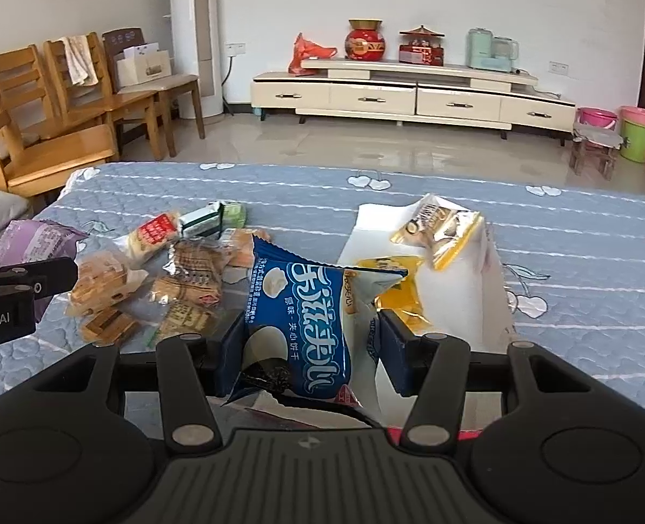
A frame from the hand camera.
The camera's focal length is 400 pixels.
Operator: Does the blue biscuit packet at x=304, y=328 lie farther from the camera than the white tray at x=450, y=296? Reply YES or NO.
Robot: NO
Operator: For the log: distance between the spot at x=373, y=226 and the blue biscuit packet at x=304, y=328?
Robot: About 34.7 cm.
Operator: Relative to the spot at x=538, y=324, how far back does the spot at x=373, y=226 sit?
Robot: That's about 14.3 cm.
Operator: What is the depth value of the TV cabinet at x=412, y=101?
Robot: It's about 224.9 cm away.
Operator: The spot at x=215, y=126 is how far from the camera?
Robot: The depth is 247.7 cm.
